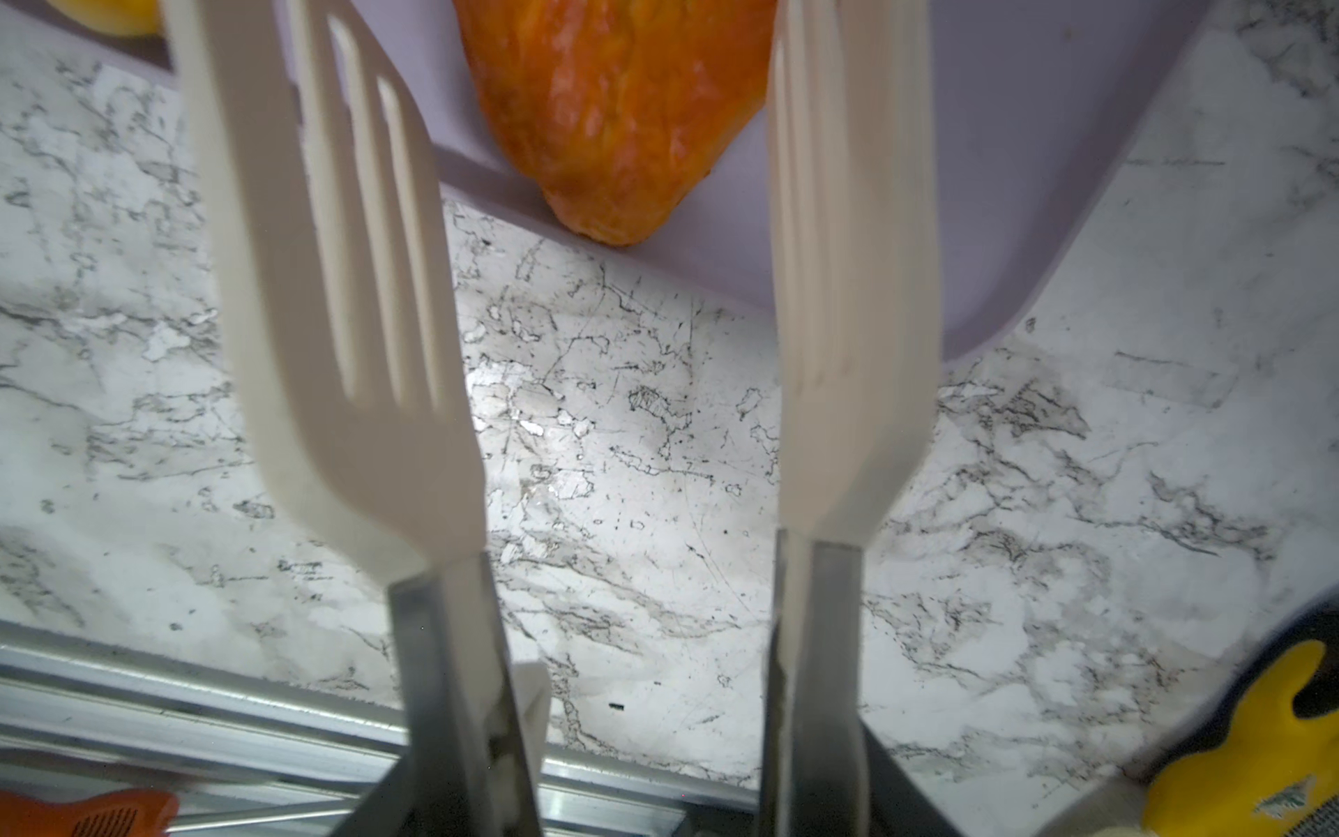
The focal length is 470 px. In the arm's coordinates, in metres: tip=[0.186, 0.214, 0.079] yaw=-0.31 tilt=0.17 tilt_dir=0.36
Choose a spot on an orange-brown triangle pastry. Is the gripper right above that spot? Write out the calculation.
Orange-brown triangle pastry: at (615, 109)
Spot straight below the gripper: (628, 486)
Error right in the image: about -0.004 m
Error up in the image: about 0.098 m
Image right, in the arm's axes = (cos(yaw), sin(yaw)) = (cos(-0.31), sin(-0.31)) = (0.952, -0.305)
Image up, in the arm's axes = (-sin(yaw), cos(yaw)) = (0.305, 0.952)
Move = error right * image right + error up * image up = -0.004 * (0.952, -0.305) + 0.098 * (0.305, 0.952) = (0.026, 0.095) m
Goal = tip + move = (0.186, 0.214) + (0.026, 0.095) = (0.212, 0.309) m
Distance to move = sqrt(0.026^2 + 0.095^2) = 0.098 m
Lined up (within 0.02 m)? 0.098 >= 0.02, so no
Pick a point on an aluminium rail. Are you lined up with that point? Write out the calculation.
Aluminium rail: at (144, 695)
Spot straight below the gripper: (628, 486)
Error right in the image: about -0.179 m
Error up in the image: about -0.074 m
Image right, in the arm's axes = (cos(yaw), sin(yaw)) = (cos(-0.31), sin(-0.31)) = (0.952, -0.305)
Image up, in the arm's axes = (-sin(yaw), cos(yaw)) = (0.305, 0.952)
Move = error right * image right + error up * image up = -0.179 * (0.952, -0.305) + (-0.074) * (0.305, 0.952) = (-0.193, -0.016) m
Goal = tip + move = (0.186, 0.214) + (-0.193, -0.016) = (-0.007, 0.198) m
Distance to move = sqrt((-0.193)^2 + (-0.016)^2) = 0.194 m
Lined up (within 0.02 m)? 0.194 >= 0.02, so no
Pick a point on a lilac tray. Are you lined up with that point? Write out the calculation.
Lilac tray: at (1016, 183)
Spot straight below the gripper: (628, 486)
Error right in the image: about 0.113 m
Error up in the image: about 0.090 m
Image right, in the arm's axes = (cos(yaw), sin(yaw)) = (cos(-0.31), sin(-0.31)) = (0.952, -0.305)
Image up, in the arm's axes = (-sin(yaw), cos(yaw)) = (0.305, 0.952)
Move = error right * image right + error up * image up = 0.113 * (0.952, -0.305) + 0.090 * (0.305, 0.952) = (0.135, 0.051) m
Goal = tip + move = (0.186, 0.214) + (0.135, 0.051) = (0.321, 0.265) m
Distance to move = sqrt(0.135^2 + 0.051^2) = 0.144 m
Lined up (within 0.02 m)? 0.144 >= 0.02, so no
